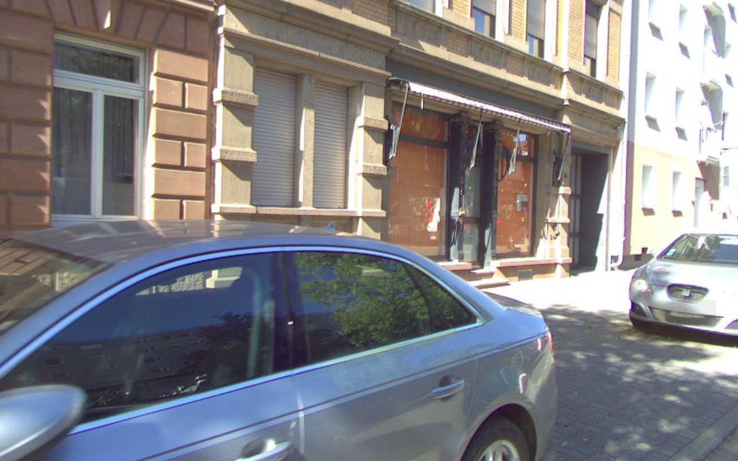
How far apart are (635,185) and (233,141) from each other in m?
14.3

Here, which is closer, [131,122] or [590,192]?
[131,122]

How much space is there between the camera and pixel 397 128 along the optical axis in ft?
33.1

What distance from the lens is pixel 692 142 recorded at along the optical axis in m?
21.9

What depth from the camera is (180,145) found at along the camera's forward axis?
724 centimetres

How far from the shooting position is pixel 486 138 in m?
13.2

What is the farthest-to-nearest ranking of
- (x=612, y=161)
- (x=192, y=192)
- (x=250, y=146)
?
1. (x=612, y=161)
2. (x=250, y=146)
3. (x=192, y=192)

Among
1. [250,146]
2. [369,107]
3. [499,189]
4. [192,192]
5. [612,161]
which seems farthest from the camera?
[612,161]

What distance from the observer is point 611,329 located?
8.17 meters

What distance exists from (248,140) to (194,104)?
0.91 metres

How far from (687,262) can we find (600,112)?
29.1 ft

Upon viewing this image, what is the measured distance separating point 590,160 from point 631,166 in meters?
1.25

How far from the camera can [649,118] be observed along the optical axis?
18.7 metres

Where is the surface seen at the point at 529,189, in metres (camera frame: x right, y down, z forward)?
(4.05, -1.02, 14.92)

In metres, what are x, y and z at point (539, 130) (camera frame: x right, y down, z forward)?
(4.20, -2.43, 14.70)

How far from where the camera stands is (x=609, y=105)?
16.5m

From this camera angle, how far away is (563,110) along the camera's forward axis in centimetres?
1514

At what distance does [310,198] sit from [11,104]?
4.41 m

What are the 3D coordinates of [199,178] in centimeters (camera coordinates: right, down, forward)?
(-232, -69, 747)

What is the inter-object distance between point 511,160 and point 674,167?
34.4 feet

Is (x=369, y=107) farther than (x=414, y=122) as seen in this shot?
No

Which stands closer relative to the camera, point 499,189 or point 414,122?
point 414,122

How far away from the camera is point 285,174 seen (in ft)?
28.9
